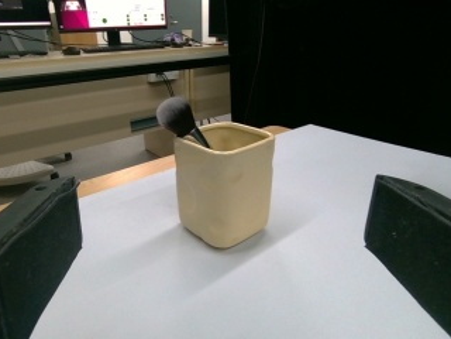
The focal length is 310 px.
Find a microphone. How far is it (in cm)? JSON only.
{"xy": [172, 112], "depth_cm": 29.2}
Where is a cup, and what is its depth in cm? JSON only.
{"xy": [224, 171], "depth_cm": 27.1}
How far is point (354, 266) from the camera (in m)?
0.287
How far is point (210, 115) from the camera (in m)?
1.891
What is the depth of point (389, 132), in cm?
114.6
